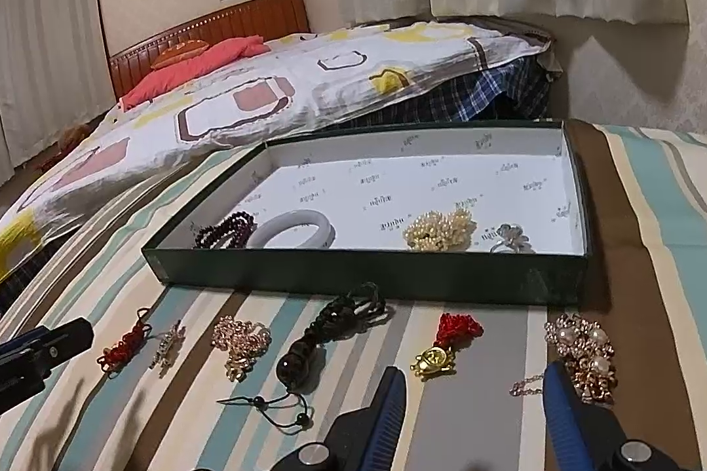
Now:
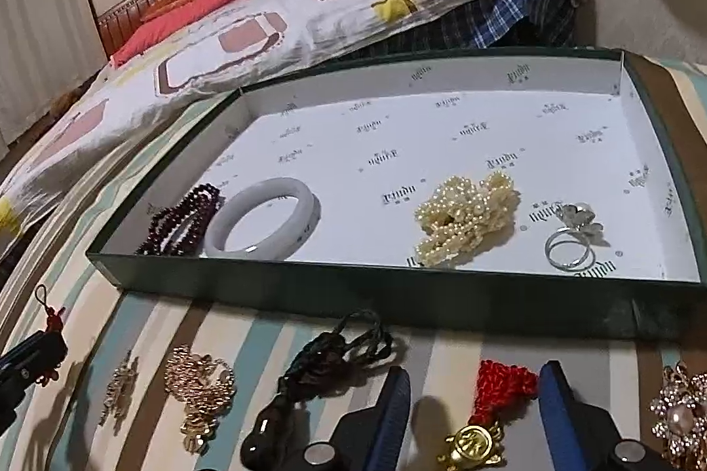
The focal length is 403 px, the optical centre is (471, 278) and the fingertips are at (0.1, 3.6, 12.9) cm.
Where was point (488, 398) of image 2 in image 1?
[445, 332]
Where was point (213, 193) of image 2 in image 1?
[248, 219]
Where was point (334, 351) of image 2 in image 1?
[346, 306]
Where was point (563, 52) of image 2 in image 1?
[524, 124]
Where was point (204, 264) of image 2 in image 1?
[252, 255]
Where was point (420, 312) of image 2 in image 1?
[405, 291]
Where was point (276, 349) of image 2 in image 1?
[303, 314]
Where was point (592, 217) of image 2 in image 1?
[521, 232]
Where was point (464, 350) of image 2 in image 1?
[432, 311]
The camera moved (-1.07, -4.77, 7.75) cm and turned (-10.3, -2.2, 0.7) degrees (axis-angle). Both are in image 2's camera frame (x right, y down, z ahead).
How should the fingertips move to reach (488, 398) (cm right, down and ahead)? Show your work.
Match in image 1: (445, 332)
Lens distortion: small
With the camera's turn undone = (445, 332) rotated by (10.3, 2.2, -0.7) degrees = (461, 259)
Shift in y = 259 - 398 = -139 px
Pixels from centre = 259 - 278 = -19 px
Depth = (focal length * move down - pixels from centre * move ahead) / shift = (403 * (-4.77) - (-19) * 7.75) / (-139) = (-1922.31 - (-147.25)) / (-139) = -1775.06 / (-139) = 12.8 cm
Right of the camera = (x - centre x) * depth / focal length = (488 - 471) * 12.8 / 403 = 0.5 cm
Down from the camera = (y - centre y) * depth / focal length = (398 - 278) * 12.8 / 403 = 3.8 cm
Offset = (right, down, depth) - fingertips = (0.5, 3.8, 12.8) - (0.1, 3.6, 12.9) = (0.4, 0.2, -0.1) cm
If I closed now, would that point be between the fingertips? yes
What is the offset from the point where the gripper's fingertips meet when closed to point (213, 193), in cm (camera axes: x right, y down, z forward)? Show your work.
Match in image 1: (248, 219)
Lens distortion: too large to triangulate
Depth ≈ 22.4 cm
Right of the camera ≈ -17.2 cm
Down from the camera ≈ -5.7 cm
Offset = (right, down, depth) - fingertips = (-17.2, -5.7, 22.4) - (0.1, 3.6, 12.9) = (-17.3, -9.3, 9.5) cm
If I closed now, would that point be between the fingertips? no
